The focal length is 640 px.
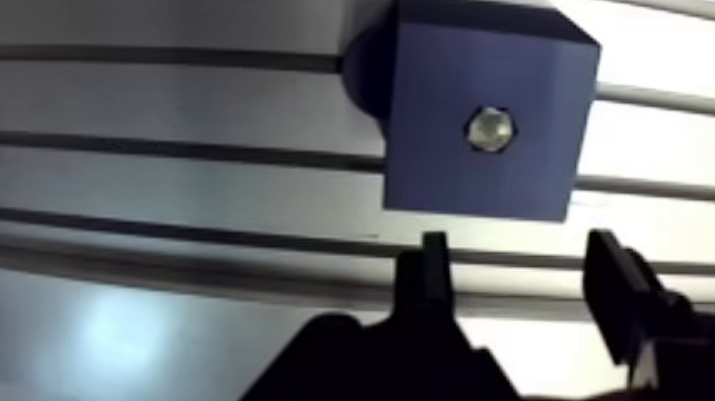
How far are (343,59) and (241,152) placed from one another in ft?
0.236

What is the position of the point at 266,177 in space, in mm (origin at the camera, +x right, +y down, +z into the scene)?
(-46, -11, 325)

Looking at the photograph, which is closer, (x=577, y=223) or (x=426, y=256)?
(x=426, y=256)

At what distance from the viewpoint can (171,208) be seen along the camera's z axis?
0.337 metres

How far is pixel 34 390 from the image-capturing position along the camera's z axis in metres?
0.400

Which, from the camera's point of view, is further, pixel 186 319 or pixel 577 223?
pixel 186 319

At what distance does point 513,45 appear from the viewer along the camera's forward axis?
0.707 ft

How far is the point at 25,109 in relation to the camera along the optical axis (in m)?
0.314

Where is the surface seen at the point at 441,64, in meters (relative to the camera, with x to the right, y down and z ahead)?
(0.029, -0.048, 0.220)

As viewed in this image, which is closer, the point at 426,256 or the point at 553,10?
the point at 426,256

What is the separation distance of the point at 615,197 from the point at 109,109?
0.267 meters

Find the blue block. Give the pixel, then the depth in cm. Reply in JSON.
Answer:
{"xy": [486, 106], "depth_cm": 22.6}

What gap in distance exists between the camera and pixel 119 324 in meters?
0.364

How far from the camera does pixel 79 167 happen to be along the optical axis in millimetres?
329

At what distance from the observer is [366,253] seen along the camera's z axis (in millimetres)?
347

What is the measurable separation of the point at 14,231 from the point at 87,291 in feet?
0.202

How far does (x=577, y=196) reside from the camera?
319 mm

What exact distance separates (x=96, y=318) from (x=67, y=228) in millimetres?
58

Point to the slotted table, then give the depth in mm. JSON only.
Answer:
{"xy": [119, 189], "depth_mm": 334}
